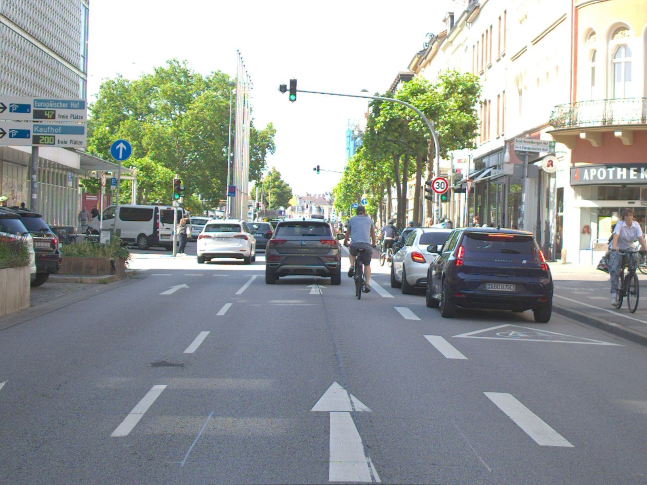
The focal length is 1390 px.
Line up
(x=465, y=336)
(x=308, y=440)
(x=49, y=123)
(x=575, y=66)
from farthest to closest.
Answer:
(x=575, y=66), (x=49, y=123), (x=465, y=336), (x=308, y=440)

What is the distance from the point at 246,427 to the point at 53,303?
14.7 metres

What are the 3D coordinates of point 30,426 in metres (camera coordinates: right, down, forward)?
(-2.16, 1.35, 10.26)

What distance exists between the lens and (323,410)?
11.1 m

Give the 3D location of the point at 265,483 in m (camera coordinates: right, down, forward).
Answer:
(-0.34, 1.40, 8.11)

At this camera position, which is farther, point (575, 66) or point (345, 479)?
point (575, 66)

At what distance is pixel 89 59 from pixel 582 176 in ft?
114

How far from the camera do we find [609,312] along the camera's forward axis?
24127 millimetres

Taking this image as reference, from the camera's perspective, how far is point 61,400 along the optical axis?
11.7 m

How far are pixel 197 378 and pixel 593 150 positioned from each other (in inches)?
1574

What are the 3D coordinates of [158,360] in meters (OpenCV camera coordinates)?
(-1.79, 1.28, 15.08)

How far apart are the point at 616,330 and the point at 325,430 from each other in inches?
485

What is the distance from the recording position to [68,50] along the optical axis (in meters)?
71.3

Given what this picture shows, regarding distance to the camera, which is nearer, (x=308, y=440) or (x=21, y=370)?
(x=308, y=440)

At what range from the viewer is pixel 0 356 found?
15.4m

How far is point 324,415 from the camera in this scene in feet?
35.8

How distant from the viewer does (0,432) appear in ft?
32.7

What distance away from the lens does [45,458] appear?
8.93 m

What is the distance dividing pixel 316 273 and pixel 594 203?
22883mm

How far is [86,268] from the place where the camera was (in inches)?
1302

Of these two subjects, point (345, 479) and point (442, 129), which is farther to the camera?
point (442, 129)

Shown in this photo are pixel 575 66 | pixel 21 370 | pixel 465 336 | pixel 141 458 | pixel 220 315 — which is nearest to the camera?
pixel 141 458

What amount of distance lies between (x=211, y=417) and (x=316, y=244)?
20730 millimetres
